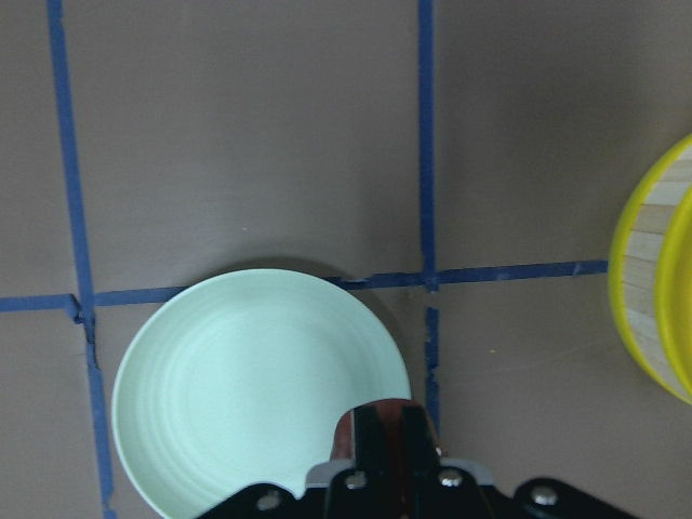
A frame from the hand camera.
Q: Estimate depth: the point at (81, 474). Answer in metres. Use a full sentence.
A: The distance from the camera to the point at (81, 474) is 0.368 m.
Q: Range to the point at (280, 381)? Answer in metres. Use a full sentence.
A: The depth of the point at (280, 381) is 0.361 m.
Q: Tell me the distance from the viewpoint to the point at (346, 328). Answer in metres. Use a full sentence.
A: In this image, the depth of the point at (346, 328) is roughly 0.353 m.
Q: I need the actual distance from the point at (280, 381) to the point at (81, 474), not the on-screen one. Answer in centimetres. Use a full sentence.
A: The actual distance between the point at (280, 381) and the point at (81, 474) is close to 16.4 cm.
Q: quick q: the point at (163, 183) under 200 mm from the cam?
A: No.
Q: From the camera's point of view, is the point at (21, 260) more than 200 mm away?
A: Yes.
